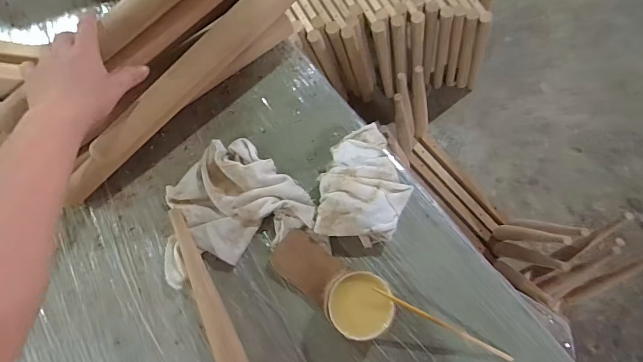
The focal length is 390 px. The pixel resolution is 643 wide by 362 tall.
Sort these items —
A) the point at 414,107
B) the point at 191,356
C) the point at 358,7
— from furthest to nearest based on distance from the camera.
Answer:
1. the point at 358,7
2. the point at 414,107
3. the point at 191,356

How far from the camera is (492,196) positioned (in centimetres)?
137.8

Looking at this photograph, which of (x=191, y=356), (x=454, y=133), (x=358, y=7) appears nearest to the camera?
(x=191, y=356)

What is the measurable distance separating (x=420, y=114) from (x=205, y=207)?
0.616 m

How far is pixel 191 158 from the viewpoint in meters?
0.563

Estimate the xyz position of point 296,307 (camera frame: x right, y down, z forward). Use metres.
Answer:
(-0.032, 0.164, 0.499)

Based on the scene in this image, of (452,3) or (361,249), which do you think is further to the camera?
(452,3)

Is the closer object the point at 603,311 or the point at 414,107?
the point at 414,107

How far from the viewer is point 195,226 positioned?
0.513m

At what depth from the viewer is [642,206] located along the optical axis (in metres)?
1.413

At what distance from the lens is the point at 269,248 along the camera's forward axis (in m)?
0.514

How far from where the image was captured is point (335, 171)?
1.667 feet

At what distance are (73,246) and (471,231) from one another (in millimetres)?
839

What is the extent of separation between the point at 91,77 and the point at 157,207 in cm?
19.9

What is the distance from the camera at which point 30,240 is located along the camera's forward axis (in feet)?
0.927

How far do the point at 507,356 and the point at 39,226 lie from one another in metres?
0.515

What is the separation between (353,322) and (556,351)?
272 mm

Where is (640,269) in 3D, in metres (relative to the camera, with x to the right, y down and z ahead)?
(1.083, 0.300, 1.275)

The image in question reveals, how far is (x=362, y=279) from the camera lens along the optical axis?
45.3 centimetres

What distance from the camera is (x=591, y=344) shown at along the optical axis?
123.9 centimetres

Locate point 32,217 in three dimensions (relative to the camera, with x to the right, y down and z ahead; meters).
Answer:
(-0.213, 0.027, 0.291)

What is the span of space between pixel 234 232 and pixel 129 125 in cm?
19.0

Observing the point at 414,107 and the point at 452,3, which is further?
the point at 452,3
